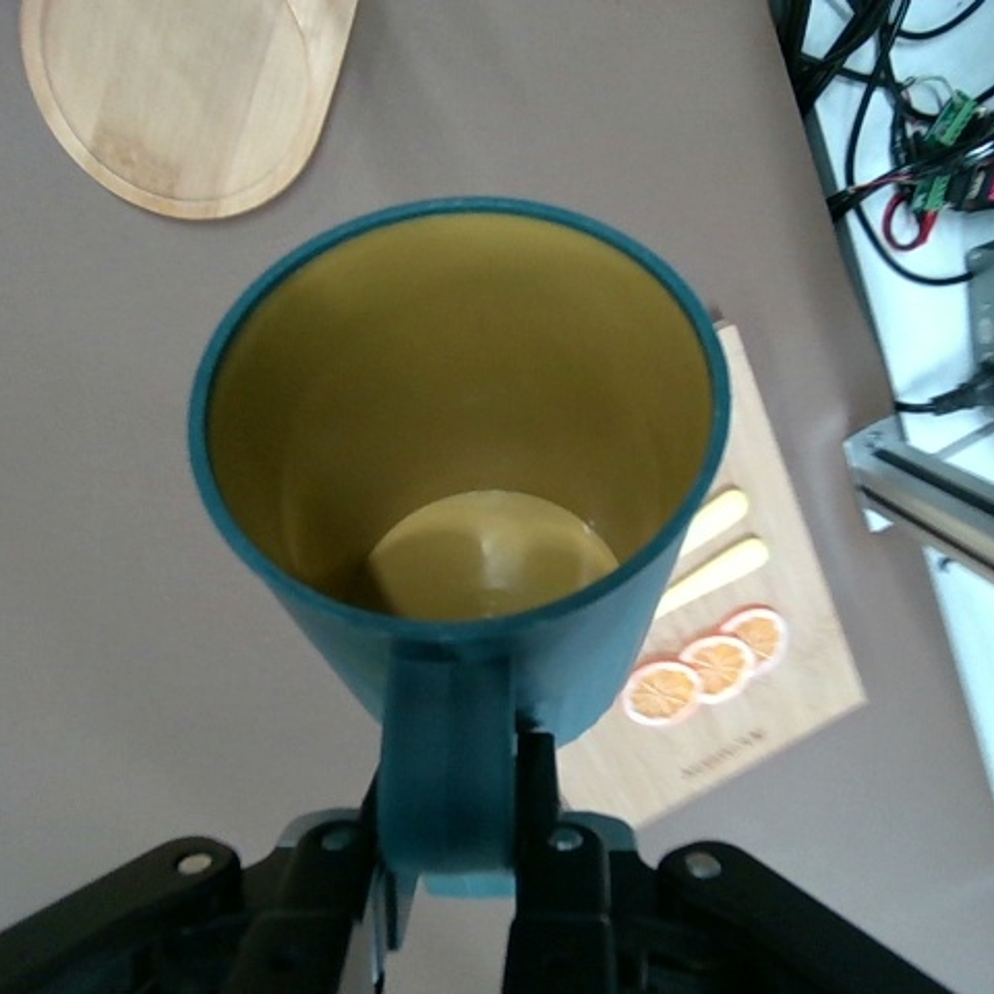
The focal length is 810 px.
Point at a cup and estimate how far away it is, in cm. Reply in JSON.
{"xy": [456, 433], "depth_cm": 18.6}
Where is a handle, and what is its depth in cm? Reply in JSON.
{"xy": [446, 740], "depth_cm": 11.0}
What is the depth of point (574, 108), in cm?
43.5
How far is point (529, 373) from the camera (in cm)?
16.7
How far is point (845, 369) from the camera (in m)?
0.528
